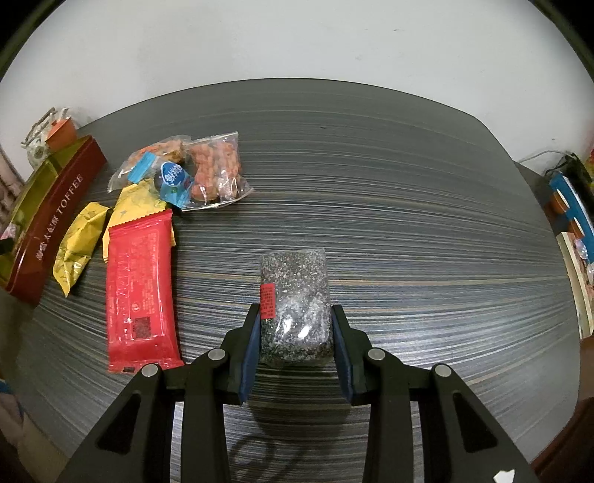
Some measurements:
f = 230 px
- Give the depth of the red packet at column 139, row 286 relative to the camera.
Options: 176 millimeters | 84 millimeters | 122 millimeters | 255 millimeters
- 122 millimeters
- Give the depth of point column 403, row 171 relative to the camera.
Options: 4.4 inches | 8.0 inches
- 8.0 inches
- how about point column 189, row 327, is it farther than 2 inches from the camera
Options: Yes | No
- Yes
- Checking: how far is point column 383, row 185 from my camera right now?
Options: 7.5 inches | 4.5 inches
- 7.5 inches
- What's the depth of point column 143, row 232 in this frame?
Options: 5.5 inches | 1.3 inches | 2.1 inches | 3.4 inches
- 5.5 inches
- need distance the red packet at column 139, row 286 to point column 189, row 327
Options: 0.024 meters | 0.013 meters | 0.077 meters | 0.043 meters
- 0.043 meters
